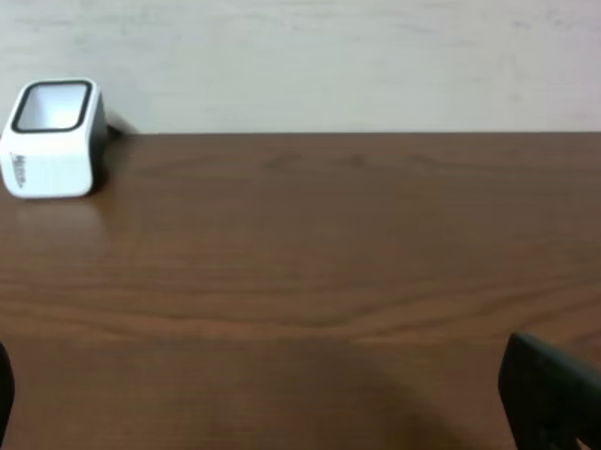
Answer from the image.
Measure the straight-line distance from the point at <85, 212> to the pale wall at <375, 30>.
Approx. 36.4 cm
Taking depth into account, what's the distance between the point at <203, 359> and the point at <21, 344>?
Approx. 12.4 cm
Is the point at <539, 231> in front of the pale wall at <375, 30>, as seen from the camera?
Yes
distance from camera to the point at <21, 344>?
Approx. 30.7 cm
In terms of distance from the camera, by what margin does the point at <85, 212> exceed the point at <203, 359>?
Approx. 14.0 cm
